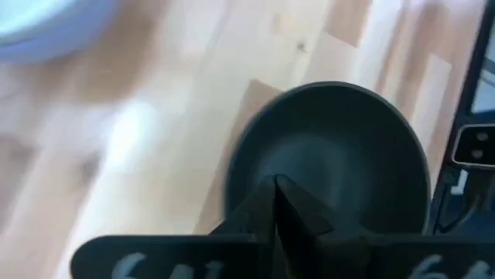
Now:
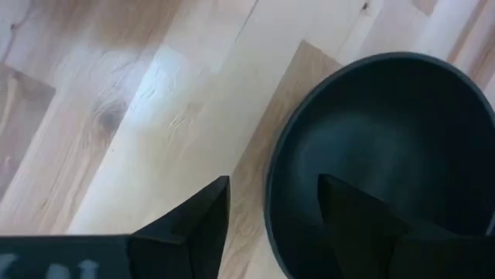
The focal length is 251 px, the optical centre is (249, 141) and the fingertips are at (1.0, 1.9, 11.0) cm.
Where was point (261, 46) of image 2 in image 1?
[216, 88]
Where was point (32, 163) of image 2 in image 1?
[24, 211]
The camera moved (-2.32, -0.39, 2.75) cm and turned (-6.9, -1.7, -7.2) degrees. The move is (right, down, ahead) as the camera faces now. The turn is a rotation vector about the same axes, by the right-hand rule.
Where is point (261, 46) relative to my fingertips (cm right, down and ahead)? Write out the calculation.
Match in image 1: (216, 88)
Lens distortion: small
Without the rotation = (216, 88) rotated by (6.9, 1.7, 7.2) degrees = (232, 52)
Shift in x = 232 - 261 = -29 px
Pixels from centre = 232 - 249 = -17 px
Depth = (focal length · move right - pixels from centre · move ahead) / shift = (251 · (-2.32) - (-17) · 2.75) / (-29) = (-582.32 - (-46.75)) / (-29) = -535.57 / (-29) = 18.5 cm
Right of the camera = (x - centre x) · depth / focal length = (261 - 249) · 18.5 / 251 = 0.9 cm
Down from the camera = (y - centre y) · depth / focal length = (46 - 141) · 18.5 / 251 = -7.0 cm
Offset = (right, down, depth) - fingertips = (0.9, -7.0, 18.5) - (1.0, 1.9, 11.0) = (-0.1, -8.9, 7.5) cm
Between the fingers? no
